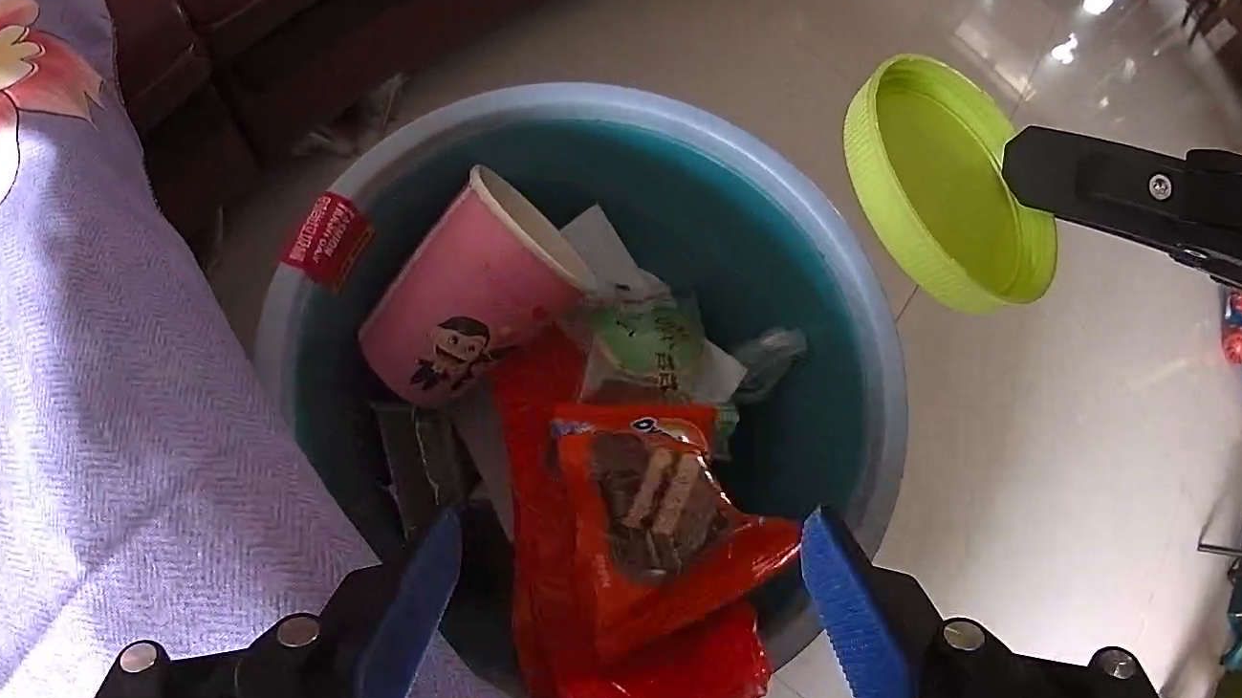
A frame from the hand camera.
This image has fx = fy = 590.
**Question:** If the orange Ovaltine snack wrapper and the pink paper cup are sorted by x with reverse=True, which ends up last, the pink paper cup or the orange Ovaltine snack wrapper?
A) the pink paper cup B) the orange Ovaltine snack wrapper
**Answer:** A)

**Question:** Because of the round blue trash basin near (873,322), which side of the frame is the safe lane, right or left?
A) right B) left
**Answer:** B)

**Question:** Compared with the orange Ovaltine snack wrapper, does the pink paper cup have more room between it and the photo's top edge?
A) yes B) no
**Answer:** B)

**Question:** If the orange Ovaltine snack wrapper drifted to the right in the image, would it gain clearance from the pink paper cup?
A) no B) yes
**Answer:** B)

